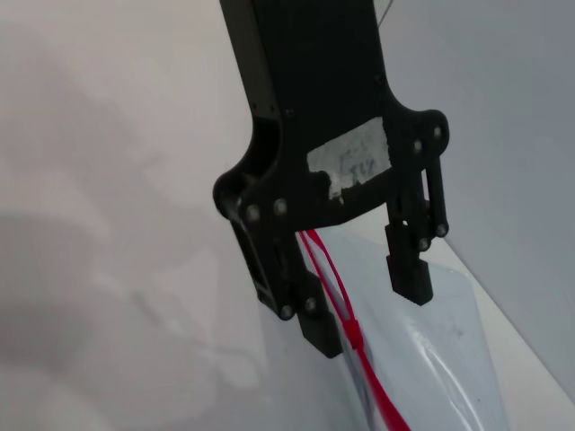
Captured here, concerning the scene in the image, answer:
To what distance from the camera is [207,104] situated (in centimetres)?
49.6

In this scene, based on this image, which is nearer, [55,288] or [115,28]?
[55,288]

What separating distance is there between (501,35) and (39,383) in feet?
1.21

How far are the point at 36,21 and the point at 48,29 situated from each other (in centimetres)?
1.3

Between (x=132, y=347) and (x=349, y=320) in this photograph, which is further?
(x=349, y=320)

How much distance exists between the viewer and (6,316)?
28.8 cm

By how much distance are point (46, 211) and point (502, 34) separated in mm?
333

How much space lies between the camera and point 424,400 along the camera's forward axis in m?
0.36

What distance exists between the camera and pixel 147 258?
0.35m

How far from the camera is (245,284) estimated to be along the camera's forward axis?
36.5 centimetres

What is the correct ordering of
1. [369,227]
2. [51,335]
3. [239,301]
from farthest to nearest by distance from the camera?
[369,227] → [239,301] → [51,335]

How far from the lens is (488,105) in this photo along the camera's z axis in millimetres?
424

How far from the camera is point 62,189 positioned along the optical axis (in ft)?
1.19

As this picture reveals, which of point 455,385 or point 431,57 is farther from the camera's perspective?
point 431,57

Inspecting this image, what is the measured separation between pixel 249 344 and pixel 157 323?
0.185 ft

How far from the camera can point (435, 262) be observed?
1.528ft

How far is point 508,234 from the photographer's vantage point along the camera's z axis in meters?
0.43

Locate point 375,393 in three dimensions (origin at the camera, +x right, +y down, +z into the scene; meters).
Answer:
(0.051, 0.111, 0.344)

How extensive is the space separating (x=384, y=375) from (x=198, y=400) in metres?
0.13

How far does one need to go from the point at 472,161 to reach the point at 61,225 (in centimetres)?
31.6

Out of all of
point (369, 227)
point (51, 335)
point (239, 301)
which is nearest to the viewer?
point (51, 335)

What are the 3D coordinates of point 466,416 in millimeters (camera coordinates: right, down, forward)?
(114, 131, 361)

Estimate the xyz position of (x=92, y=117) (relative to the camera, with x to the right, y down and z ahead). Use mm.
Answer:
(-155, -77, 424)
